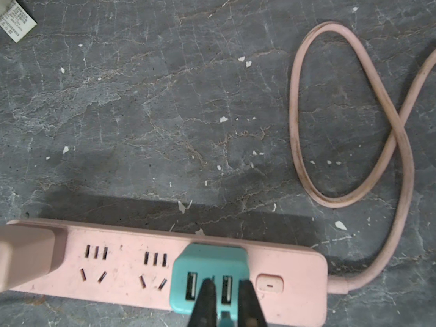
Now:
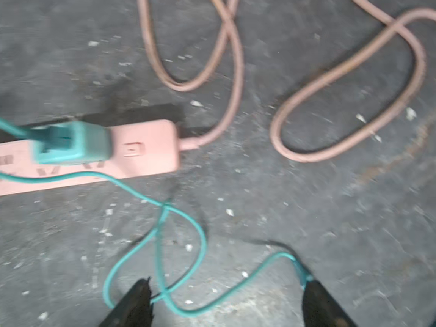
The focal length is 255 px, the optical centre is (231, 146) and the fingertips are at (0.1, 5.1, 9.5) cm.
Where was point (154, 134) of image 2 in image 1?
[300, 269]
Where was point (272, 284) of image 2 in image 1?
out of view
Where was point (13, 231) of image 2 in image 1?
out of view
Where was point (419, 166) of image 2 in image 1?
out of view
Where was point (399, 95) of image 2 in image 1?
out of view
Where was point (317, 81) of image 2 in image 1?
out of view
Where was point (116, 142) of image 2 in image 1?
[252, 270]
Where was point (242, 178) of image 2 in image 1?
out of view
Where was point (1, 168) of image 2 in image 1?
[92, 263]
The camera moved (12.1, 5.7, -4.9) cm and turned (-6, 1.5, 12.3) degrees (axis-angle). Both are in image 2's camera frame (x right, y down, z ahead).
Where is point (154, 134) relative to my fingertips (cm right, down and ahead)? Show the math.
Same point in image 1: (300, 269)
Lens distortion: small
Corrected for the turn = (300, 269) rotated by (6, -1.5, -12.3) degrees = (311, 221)
Shift in x = 311 − 154 = 157 px
Pixels from centre = 311 − 231 = 80 px
Depth = (focal length × move right − pixels from centre × move ahead) ÷ shift = (255 × 12.1 − 80 × (-4.9)) ÷ 157 = (3085.5 − (-392)) ÷ 157 = 3477.5 ÷ 157 = 22.1 cm
Right of the camera = (x − centre x) × depth ÷ focal length = (154 − 231) × 22.1 ÷ 255 = -6.7 cm
Down from the camera = (y − centre y) × depth ÷ focal length = (134 − 146) × 22.1 ÷ 255 = -1.0 cm
Offset = (right, down, depth) − fingertips = (-6.7, -1.0, 22.1) − (0.1, 5.1, 9.5) = (-6.8, -6.1, 12.6) cm
Would the fingertips close on that exact spot? no
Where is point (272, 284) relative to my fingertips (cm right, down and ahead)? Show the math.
Same point in image 1: out of view, so can't triangulate
Estimated depth ≈ 24.2 cm
Right of the camera ≈ 3.9 cm
Down from the camera ≈ 12.3 cm
Offset = (right, down, depth) − fingertips = (3.9, 12.3, 24.2) − (0.1, 5.1, 9.5) = (3.8, 7.2, 14.7) cm
Would the fingertips close on that exact spot? no
